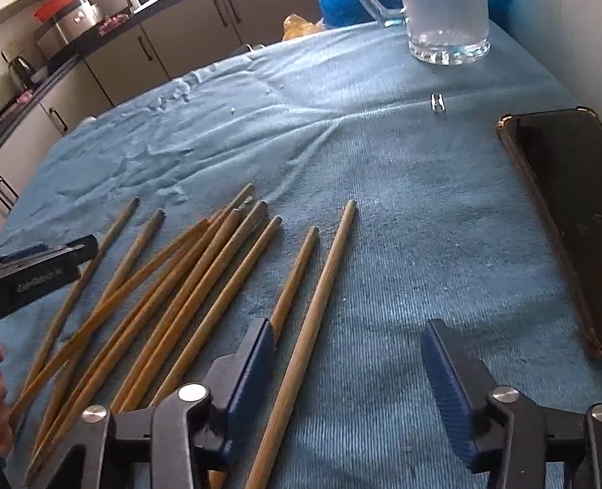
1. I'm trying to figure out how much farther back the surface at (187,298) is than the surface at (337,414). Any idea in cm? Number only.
5.9
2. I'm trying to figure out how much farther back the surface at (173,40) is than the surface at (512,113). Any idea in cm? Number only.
98.9
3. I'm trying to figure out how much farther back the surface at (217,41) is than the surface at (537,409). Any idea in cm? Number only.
113.7
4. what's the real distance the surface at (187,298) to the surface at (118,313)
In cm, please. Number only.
6.0
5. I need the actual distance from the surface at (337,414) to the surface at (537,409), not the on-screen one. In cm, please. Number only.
8.5
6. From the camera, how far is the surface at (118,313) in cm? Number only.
20.4
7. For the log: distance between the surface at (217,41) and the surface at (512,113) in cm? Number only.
133.0
